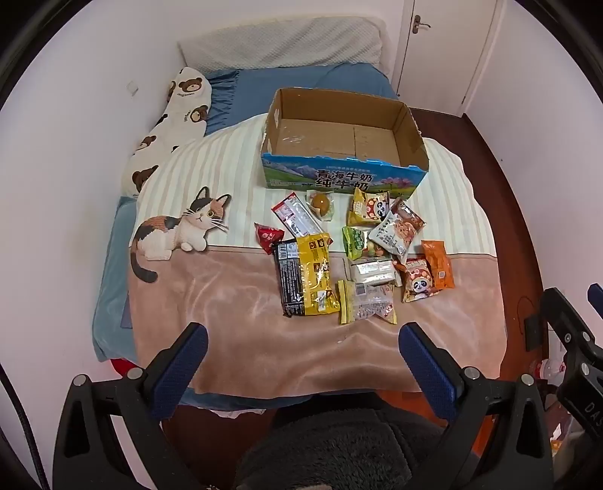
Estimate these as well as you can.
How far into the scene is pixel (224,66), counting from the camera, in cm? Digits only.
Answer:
121.8
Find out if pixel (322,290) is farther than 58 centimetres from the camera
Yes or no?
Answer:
No
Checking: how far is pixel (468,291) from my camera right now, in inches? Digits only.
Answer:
17.4
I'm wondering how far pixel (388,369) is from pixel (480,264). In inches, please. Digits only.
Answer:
14.3
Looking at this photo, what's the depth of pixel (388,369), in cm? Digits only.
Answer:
38.0
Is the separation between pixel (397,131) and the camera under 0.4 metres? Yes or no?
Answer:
No
